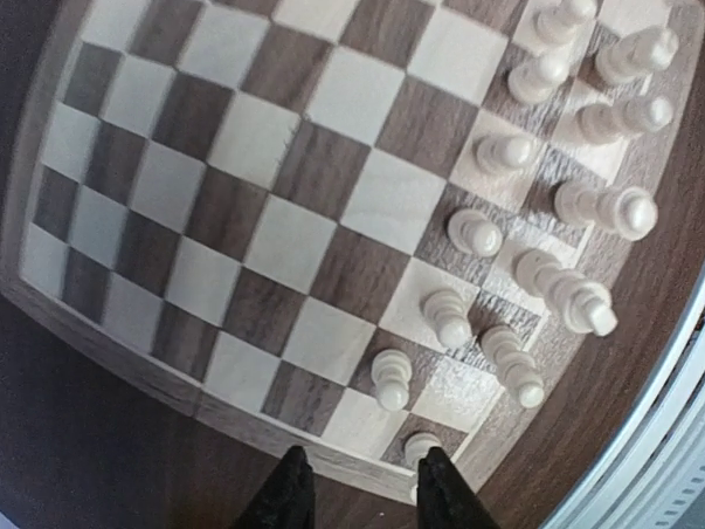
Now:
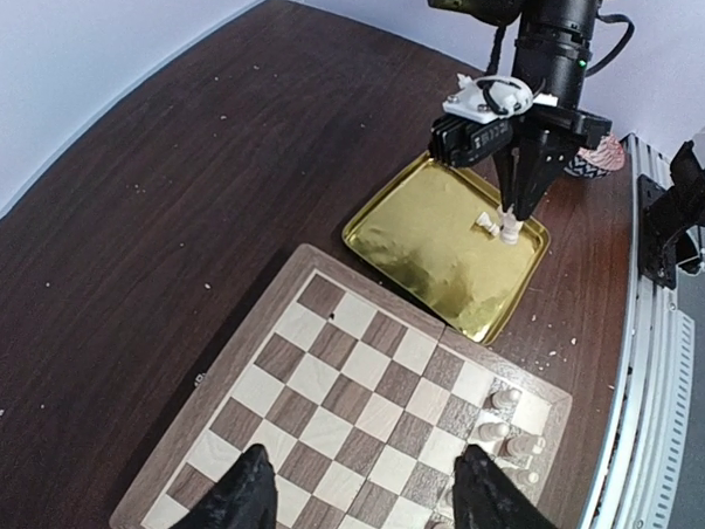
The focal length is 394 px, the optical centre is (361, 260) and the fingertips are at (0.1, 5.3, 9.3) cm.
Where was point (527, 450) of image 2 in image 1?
[641, 57]
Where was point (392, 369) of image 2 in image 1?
out of view
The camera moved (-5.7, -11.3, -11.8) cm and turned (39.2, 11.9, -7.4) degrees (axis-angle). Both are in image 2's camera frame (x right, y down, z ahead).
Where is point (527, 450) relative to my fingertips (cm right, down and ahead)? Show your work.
Match in image 1: (641, 57)
Lens distortion: too large to triangulate
Estimated depth ~ 28.4 cm
Right of the camera ~ 13.9 cm
Down from the camera ~ 15.8 cm
From the fingertips = (right, down, depth) - fingertips = (13.9, 15.8, 28.4) - (0.1, 5.3, 9.3) = (13.8, 10.5, 19.1) cm
If I closed now, would that point be between the fingertips? no
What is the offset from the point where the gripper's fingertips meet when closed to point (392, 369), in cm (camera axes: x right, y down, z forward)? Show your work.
Match in image 1: out of view, so can't triangulate
Estimated depth ~ 30.2 cm
Right of the camera = (x - centre x) * depth / focal length = (392 - 361) * 30.2 / 394 = 2.4 cm
Down from the camera = (y - centre y) * depth / focal length = (369 - 260) * 30.2 / 394 = 8.4 cm
From the fingertips = (right, down, depth) - fingertips = (2.4, 8.4, 30.2) - (0.1, 5.3, 9.3) = (2.3, 3.1, 20.9) cm
If I closed now, would that point be between the fingertips? no
